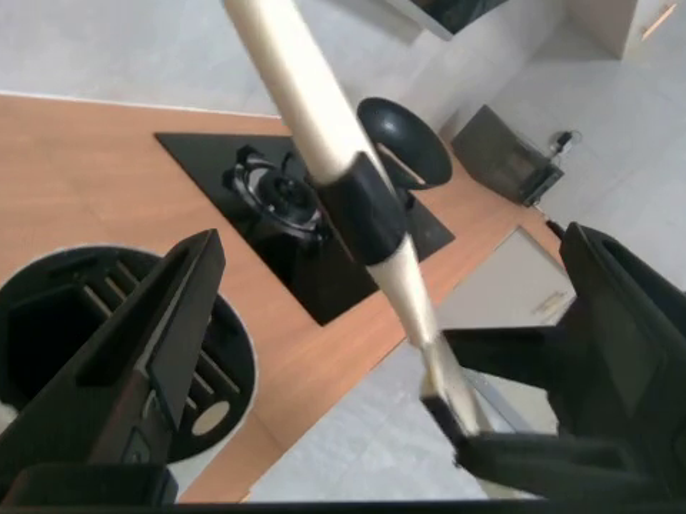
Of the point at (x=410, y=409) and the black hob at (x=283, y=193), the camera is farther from the point at (x=410, y=409).
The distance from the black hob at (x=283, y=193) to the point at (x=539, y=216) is 5.2 ft.
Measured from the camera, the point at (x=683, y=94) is 5.7 ft away.
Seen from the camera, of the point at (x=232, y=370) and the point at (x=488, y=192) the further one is the point at (x=488, y=192).
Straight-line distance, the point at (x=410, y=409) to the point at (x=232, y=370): 6.0 ft.
